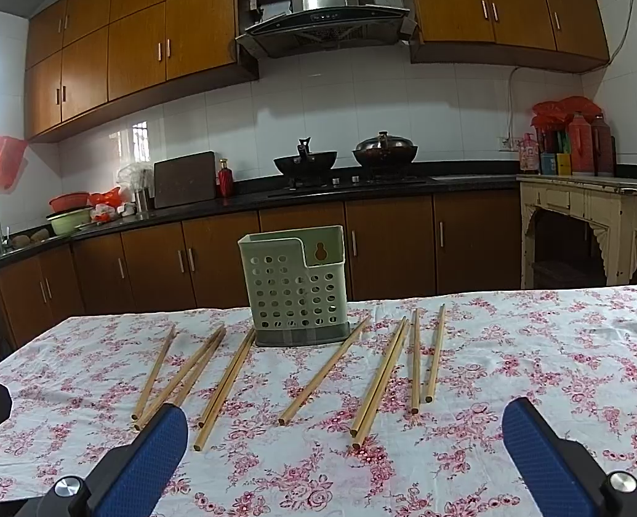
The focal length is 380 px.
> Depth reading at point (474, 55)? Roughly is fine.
1.7 m.
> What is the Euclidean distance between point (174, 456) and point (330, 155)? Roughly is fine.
1.8 m.
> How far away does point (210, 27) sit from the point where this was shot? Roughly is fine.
1.7 m.
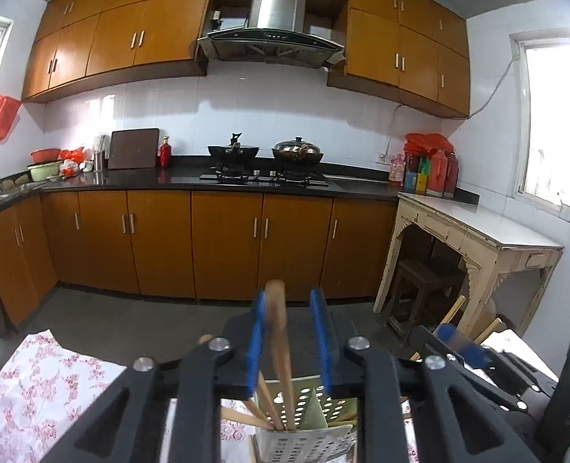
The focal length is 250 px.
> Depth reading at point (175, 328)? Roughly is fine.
1.2 m.
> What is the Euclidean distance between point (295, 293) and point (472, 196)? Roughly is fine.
1.5 m.
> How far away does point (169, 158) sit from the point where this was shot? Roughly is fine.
1.6 m.
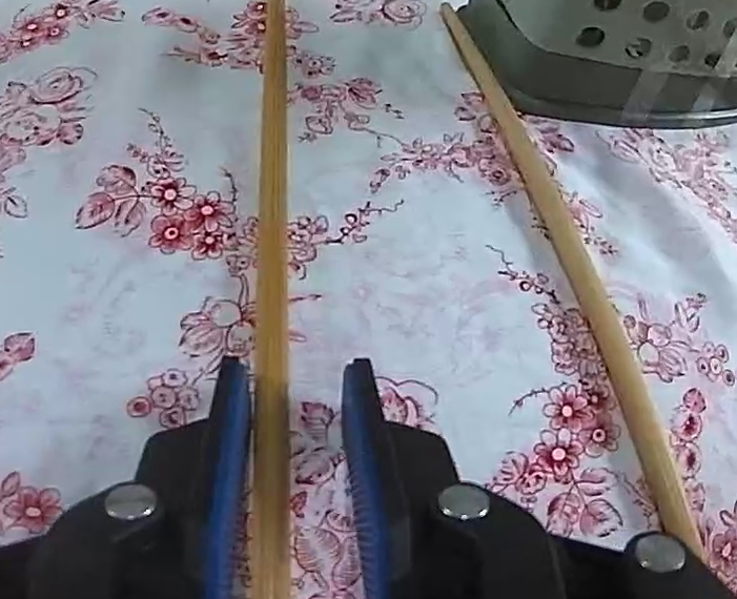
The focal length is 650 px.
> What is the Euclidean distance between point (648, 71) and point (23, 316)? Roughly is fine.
0.2 m.
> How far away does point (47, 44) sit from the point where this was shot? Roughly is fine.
0.2 m.
